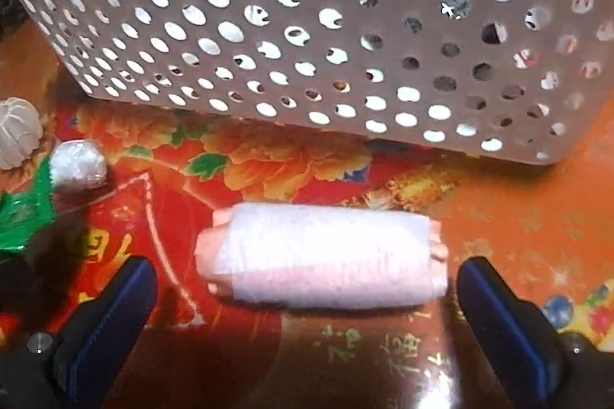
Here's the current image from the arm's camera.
Prompt: How wide must the gripper open to fit around the pink rolled cloth?
Response: Around 33 mm across.

Prompt: Give the 3D distance separating the pink rolled cloth at (331, 254) and the packet at (19, 218).
Response: Looks like 118 mm.

